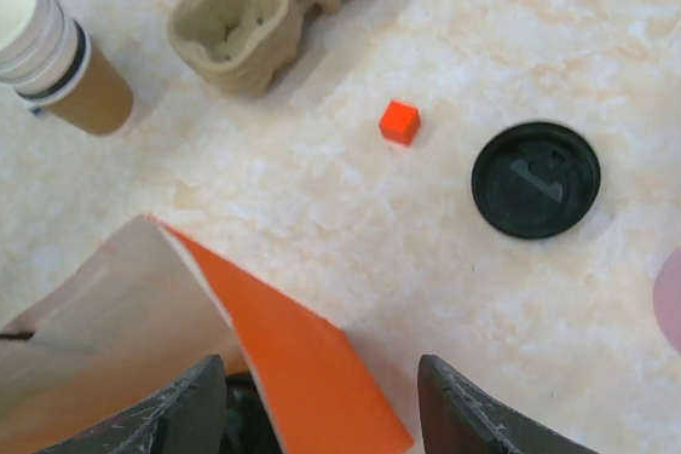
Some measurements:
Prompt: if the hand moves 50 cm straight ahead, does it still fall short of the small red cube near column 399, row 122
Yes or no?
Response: no

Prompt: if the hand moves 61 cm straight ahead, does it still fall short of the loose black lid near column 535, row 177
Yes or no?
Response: no

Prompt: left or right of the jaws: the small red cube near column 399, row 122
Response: right

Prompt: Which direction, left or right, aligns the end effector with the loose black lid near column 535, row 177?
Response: right

